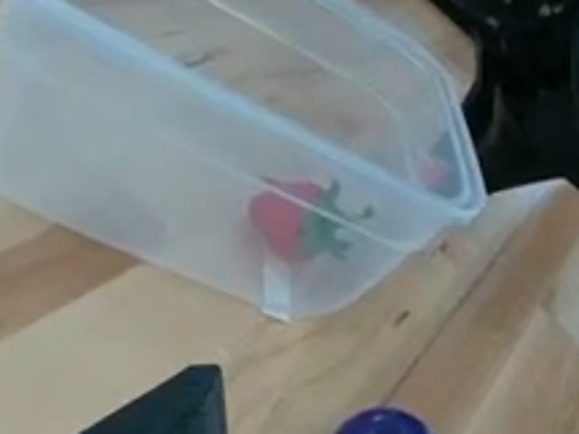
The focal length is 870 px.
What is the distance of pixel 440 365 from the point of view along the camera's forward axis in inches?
14.68

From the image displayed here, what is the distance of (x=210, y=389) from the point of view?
9.9 cm

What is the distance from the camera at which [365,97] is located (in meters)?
0.387

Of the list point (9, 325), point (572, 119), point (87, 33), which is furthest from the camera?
point (572, 119)

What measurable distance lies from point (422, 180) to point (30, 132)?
14.6 centimetres

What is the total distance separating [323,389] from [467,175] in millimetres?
95

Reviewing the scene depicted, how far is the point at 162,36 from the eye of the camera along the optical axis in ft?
1.236

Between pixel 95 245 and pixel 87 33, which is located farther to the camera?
pixel 95 245

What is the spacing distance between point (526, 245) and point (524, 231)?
0.053ft

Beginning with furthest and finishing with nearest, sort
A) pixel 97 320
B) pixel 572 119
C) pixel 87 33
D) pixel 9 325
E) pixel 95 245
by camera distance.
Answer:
pixel 572 119 → pixel 95 245 → pixel 97 320 → pixel 9 325 → pixel 87 33

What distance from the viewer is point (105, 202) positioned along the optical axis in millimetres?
293

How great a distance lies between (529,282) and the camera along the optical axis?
18.80 inches

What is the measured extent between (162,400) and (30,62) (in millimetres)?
183

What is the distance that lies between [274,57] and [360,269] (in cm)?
12.0

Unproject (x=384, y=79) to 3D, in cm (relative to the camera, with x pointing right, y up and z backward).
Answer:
(4.2, 5.9, -37.6)

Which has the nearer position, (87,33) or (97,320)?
(87,33)

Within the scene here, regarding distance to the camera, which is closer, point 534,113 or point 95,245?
point 95,245

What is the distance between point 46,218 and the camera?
0.992 ft

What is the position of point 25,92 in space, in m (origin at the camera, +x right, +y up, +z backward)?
(-0.077, 0.037, -0.264)

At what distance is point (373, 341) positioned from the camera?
358 mm

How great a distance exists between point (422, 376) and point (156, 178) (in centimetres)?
14.8

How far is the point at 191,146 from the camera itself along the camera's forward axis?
0.877 ft

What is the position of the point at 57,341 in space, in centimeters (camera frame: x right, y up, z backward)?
(-7.0, -3.8, -26.9)
